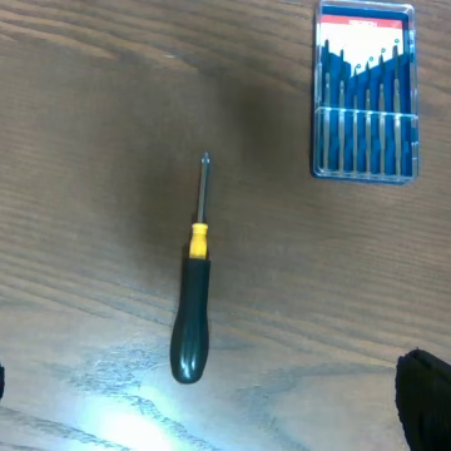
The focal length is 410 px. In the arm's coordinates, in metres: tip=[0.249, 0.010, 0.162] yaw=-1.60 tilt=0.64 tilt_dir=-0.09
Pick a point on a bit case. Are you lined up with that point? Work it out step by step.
Bit case: at (366, 148)
Going straight down, the gripper lands at: (187, 327)
Error right in the image: about 0.122 m
Error up in the image: about 0.120 m
Image right, in the arm's axes = (cos(yaw), sin(yaw)) = (cos(-1.60), sin(-1.60)) = (-0.029, -1.000)
Image up, in the arm's axes = (-sin(yaw), cos(yaw)) = (1.000, -0.029)
Move = error right * image right + error up * image up = 0.122 * (-0.029, -1.000) + 0.120 * (1.000, -0.029) = (0.116, -0.125) m
Target = tip + move = (0.249, 0.010) + (0.116, -0.125) = (0.365, -0.115) m
Length of the move = sqrt(0.116^2 + (-0.125)^2) = 0.171 m
Lined up (within 0.02 m)? 0.171 >= 0.02, so no
